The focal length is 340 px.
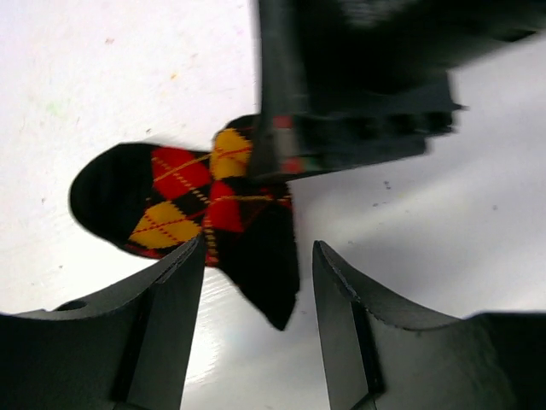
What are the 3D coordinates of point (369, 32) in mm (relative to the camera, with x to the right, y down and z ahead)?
(26, -46, 87)

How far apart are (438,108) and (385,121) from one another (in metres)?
0.03

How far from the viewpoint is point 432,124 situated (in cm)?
12.9

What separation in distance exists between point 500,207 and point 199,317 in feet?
0.72

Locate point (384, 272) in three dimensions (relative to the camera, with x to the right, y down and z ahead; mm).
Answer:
(76, 43, 223)

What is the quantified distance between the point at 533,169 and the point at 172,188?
9.74 inches

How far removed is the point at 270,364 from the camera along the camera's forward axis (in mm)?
219

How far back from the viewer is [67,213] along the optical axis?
0.760 feet

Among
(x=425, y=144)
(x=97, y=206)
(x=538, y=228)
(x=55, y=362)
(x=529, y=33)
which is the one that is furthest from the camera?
(x=538, y=228)

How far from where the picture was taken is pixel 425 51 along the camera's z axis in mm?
85

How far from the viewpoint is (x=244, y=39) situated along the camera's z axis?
0.793 feet

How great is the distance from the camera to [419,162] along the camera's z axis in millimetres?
231

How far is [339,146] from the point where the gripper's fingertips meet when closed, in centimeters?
6.2

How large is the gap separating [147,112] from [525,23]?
0.729ft

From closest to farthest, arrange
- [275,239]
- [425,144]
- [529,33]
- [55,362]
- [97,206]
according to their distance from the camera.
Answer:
[55,362] → [529,33] → [425,144] → [275,239] → [97,206]

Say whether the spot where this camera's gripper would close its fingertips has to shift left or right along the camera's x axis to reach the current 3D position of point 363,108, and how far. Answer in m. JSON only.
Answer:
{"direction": "right", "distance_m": 0.035}

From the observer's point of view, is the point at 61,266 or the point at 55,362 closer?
the point at 55,362

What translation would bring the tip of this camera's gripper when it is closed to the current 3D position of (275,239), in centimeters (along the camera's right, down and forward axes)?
(0.8, 0.0, 3.2)

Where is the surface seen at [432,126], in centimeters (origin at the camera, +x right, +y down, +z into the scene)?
(6.3, -3.1, 12.9)

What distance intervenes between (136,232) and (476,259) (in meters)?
0.23

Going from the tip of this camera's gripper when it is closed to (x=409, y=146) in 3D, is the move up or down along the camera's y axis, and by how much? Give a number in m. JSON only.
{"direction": "up", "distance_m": 0.040}

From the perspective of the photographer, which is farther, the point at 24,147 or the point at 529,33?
the point at 24,147

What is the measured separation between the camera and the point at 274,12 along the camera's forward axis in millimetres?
98

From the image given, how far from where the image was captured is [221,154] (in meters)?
0.19

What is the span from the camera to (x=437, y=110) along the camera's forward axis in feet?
0.41

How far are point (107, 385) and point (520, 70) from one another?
30.1cm
